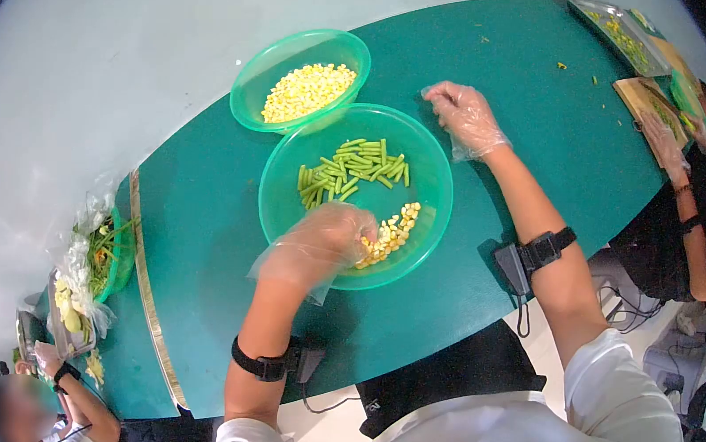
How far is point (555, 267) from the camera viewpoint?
0.262 m

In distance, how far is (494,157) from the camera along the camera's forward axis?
319mm

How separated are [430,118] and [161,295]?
1.944 ft

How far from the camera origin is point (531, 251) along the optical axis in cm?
28.7

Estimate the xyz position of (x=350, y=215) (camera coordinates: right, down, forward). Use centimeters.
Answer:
(-0.3, -0.6, 29.2)

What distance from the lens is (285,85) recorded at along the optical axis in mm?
461

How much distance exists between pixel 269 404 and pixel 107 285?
41.4 centimetres

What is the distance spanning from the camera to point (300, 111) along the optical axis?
1.422 feet

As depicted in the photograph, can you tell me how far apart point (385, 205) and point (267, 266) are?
191 mm

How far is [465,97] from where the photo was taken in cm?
32.4

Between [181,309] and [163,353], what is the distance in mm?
115

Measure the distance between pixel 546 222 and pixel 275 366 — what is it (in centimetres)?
36.6

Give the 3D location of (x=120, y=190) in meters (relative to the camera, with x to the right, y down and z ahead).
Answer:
(-0.594, -0.094, 0.509)

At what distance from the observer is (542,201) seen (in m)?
0.284

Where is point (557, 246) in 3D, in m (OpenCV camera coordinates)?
(0.250, 0.025, 0.261)

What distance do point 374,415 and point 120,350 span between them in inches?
23.32

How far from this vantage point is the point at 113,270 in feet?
1.215

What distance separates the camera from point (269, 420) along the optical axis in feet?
0.875
